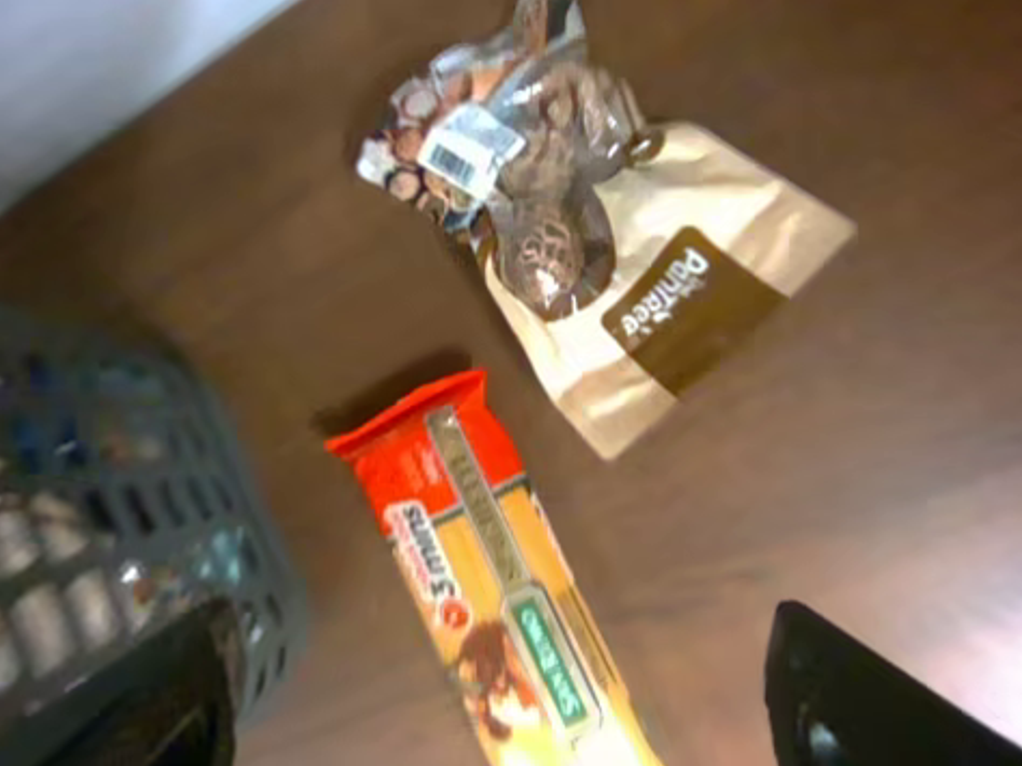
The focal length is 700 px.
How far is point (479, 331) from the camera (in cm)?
39.7
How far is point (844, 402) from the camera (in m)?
0.355
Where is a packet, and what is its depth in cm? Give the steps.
Pixel: (430, 454)
Edges: (428, 626), (566, 564)
Apparent size = sqrt((566 - 428)^2 + (626 - 564)^2) = 151 px
Actual size: about 8.0 cm
Distance = focal length * actual size / apparent size = 700 * 8.0 / 151 = 37.1 cm
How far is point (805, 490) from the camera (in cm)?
35.9
